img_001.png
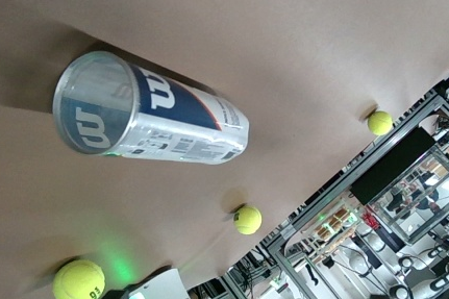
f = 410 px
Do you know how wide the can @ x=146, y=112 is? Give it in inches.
2.7in
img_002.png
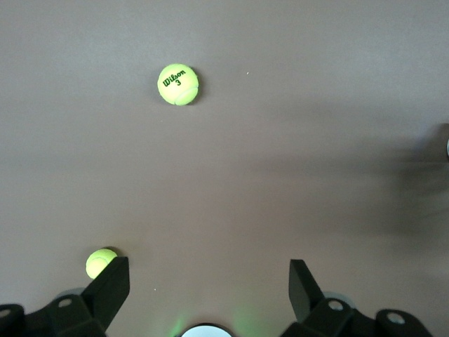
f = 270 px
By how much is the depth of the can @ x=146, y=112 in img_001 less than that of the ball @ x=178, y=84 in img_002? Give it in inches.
5.7in
